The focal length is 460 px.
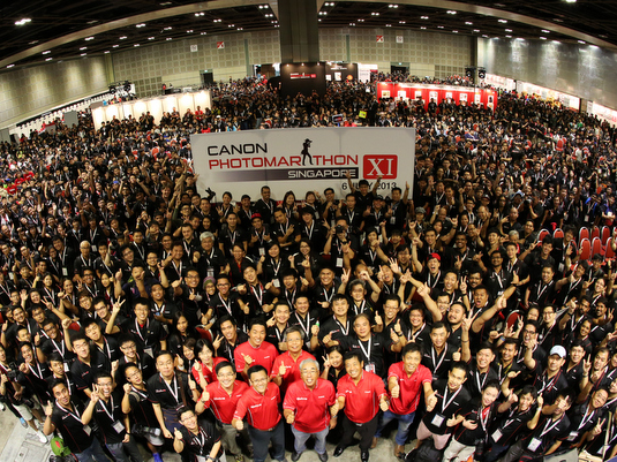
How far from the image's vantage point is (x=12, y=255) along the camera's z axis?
776cm

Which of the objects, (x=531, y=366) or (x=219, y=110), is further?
(x=219, y=110)

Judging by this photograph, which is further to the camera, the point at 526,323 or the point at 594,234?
the point at 594,234

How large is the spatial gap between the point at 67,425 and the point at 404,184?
21.5 ft

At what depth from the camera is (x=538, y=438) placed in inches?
162

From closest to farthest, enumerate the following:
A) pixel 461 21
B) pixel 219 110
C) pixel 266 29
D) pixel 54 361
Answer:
1. pixel 54 361
2. pixel 219 110
3. pixel 461 21
4. pixel 266 29

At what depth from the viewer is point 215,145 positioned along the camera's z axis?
8.54 meters

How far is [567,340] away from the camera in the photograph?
16.9 ft

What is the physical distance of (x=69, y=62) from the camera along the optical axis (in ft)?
126

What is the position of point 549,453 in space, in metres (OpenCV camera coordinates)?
(2.18, 2.02, 4.37)

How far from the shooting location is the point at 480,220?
292 inches

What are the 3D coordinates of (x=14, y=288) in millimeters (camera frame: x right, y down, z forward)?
(-4492, 882, 6734)

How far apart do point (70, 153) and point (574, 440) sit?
55.5 ft

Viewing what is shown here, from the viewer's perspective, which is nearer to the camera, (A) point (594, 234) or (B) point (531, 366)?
(B) point (531, 366)

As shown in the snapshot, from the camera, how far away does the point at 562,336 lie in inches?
206

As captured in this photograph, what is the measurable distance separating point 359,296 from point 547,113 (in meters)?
23.7

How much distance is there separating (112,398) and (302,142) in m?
5.61

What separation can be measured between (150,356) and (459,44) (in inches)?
2053

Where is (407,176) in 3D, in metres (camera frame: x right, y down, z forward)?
(1.78, -0.98, 8.48)

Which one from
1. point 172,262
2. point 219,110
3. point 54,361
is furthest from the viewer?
point 219,110

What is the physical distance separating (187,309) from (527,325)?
140 inches

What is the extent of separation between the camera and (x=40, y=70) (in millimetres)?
33941

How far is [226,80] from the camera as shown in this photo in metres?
45.9
